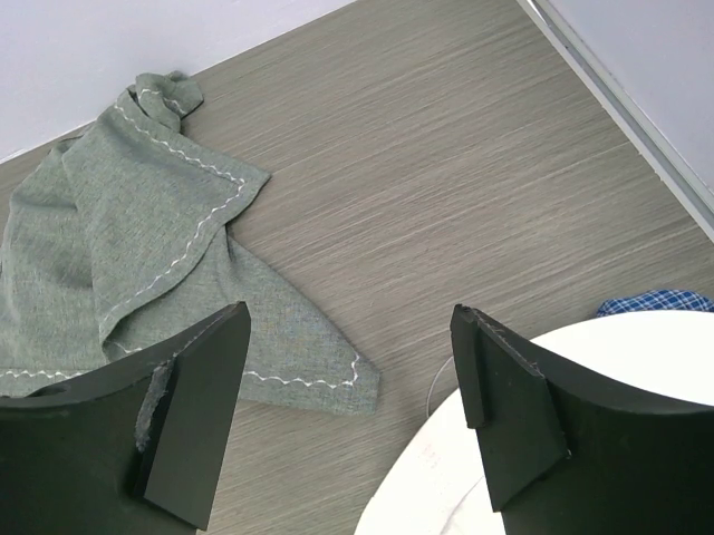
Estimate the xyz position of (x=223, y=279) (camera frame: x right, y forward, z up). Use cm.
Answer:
(-12.1, 39.3, -1.1)

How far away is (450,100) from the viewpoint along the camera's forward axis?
431 millimetres

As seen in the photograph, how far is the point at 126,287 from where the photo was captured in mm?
415

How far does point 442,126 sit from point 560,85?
11.6 centimetres

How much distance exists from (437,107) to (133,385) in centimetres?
41.3

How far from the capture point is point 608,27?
40.5cm

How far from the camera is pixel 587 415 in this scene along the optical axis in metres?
0.066

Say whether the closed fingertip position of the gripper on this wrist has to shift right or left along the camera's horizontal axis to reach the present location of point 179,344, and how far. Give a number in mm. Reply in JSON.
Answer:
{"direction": "left", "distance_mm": 40}

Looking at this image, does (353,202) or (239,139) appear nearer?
(353,202)

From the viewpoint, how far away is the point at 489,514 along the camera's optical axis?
0.248m

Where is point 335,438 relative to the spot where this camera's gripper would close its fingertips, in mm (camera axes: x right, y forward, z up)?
(-15, 180, -112)

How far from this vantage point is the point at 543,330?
32.5 cm

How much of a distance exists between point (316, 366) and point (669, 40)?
1.244ft

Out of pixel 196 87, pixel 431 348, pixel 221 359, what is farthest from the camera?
pixel 196 87

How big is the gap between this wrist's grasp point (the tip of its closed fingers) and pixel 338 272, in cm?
23.6

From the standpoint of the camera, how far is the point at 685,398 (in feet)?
0.786

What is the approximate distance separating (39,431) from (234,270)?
35.1 centimetres

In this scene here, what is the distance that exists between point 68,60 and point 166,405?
1.800 ft

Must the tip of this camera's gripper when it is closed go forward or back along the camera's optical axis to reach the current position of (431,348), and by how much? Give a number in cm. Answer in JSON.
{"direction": "forward", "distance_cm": 19.0}

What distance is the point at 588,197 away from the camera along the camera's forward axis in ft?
1.175

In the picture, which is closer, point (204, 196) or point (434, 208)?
point (434, 208)

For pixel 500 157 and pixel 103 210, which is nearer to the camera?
pixel 500 157

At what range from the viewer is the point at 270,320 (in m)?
0.360

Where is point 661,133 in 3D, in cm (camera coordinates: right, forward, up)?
(25.5, 36.5, 11.3)

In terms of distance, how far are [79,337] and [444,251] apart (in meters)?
0.357

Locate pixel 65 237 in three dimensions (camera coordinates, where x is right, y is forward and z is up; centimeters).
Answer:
(-30.3, 44.7, 3.0)

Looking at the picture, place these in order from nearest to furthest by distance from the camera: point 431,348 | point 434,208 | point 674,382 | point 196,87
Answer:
point 674,382 → point 431,348 → point 434,208 → point 196,87
